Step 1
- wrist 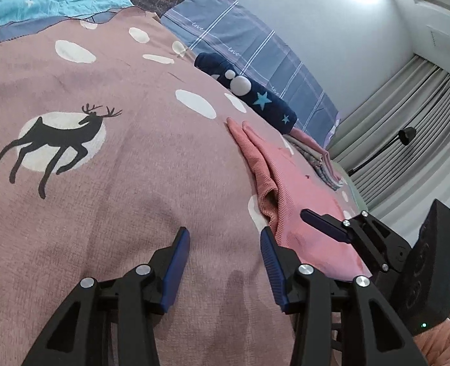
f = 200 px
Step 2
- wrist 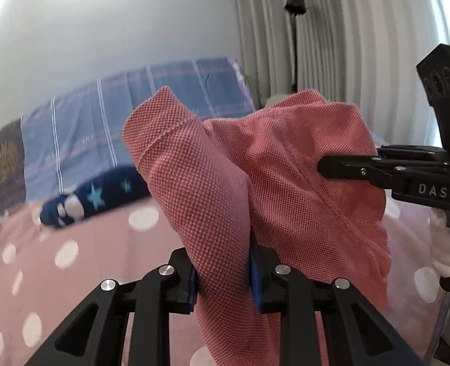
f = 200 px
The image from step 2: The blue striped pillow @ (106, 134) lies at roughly 85 cm from the camera.
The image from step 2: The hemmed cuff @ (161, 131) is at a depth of 8 cm.
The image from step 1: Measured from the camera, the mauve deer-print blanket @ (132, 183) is 11 cm away.
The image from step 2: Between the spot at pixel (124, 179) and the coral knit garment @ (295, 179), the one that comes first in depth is the coral knit garment @ (295, 179).
